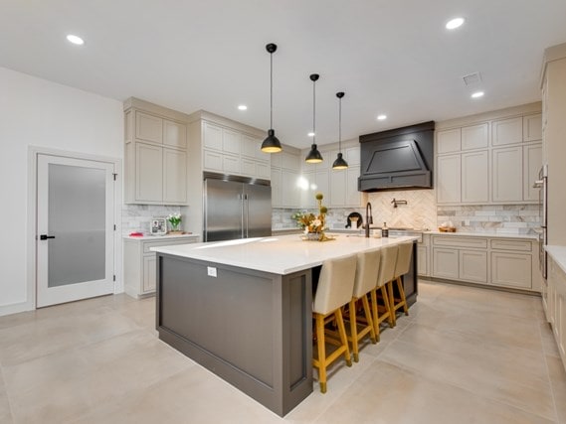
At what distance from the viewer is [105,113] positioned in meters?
4.11

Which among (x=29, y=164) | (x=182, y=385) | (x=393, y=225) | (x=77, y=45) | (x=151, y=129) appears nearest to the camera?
(x=182, y=385)

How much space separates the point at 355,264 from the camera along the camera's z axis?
2.23 m

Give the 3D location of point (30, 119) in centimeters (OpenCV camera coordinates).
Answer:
(-321, -117, 345)

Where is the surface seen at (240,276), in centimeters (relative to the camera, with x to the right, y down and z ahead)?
(-30, 45, 198)

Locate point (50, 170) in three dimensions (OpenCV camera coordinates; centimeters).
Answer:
(-308, -55, 360)

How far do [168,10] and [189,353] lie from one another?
2923mm

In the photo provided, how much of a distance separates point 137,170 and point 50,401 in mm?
3136

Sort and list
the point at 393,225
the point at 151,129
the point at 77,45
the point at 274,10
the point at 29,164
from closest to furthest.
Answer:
the point at 274,10 < the point at 77,45 < the point at 29,164 < the point at 151,129 < the point at 393,225

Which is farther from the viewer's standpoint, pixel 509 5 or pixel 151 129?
pixel 151 129

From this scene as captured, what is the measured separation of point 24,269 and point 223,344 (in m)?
3.08

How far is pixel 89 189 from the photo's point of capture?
395 centimetres

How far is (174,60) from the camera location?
312 cm

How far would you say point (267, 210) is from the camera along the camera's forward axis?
18.5 feet

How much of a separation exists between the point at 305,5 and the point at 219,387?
303 centimetres

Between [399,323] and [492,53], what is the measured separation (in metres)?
3.06

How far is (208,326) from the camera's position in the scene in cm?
223

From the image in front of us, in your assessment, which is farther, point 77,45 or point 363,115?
point 363,115

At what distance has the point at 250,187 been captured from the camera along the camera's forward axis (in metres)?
5.34

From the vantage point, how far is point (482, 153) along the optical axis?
4.86 meters

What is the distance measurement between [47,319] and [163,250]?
6.27 ft

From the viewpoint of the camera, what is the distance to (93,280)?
13.1 feet

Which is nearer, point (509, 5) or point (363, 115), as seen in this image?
point (509, 5)
